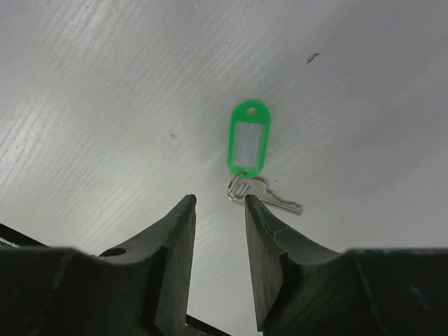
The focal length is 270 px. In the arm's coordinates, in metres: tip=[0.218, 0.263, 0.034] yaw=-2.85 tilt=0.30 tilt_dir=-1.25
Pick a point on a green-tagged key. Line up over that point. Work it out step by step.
Green-tagged key: at (250, 117)
Spot straight below the gripper: (221, 172)
Error right in the image: about 0.016 m
Error up in the image: about 0.037 m
Image right, in the arm's axes = (cos(yaw), sin(yaw)) = (cos(-2.85), sin(-2.85)) = (-0.958, -0.287)
Image up, in the arm's axes = (-sin(yaw), cos(yaw)) = (0.287, -0.958)
Move = error right * image right + error up * image up = 0.016 * (-0.958, -0.287) + 0.037 * (0.287, -0.958) = (-0.005, -0.040) m
New position = tip + move = (0.218, 0.263) + (-0.005, -0.040) = (0.213, 0.223) m
Distance to move = sqrt((-0.005)^2 + (-0.040)^2) = 0.040 m
Lined up before moving (within 0.02 m)? 0.040 >= 0.02, so no
